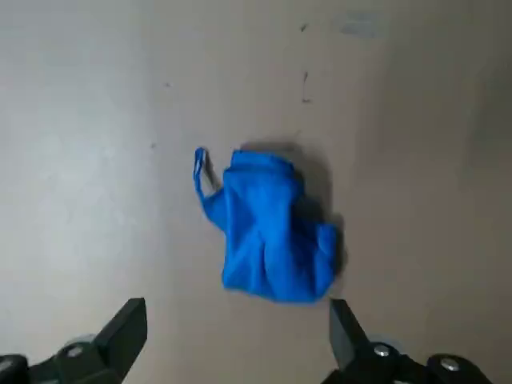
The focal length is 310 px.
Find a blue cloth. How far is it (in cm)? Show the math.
Position in the image: (280, 252)
Edges: (215, 223), (336, 230)
Span in pixels = √((336 − 215)² + (230 − 223)²) = 121 px
True span ≈ 11.2 cm
Distance from the camera = focal length × true span ÷ span in pixels = 310 × 11.2 ÷ 121 = 28.7 cm
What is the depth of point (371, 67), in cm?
24.5
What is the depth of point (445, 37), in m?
0.23
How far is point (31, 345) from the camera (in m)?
0.38
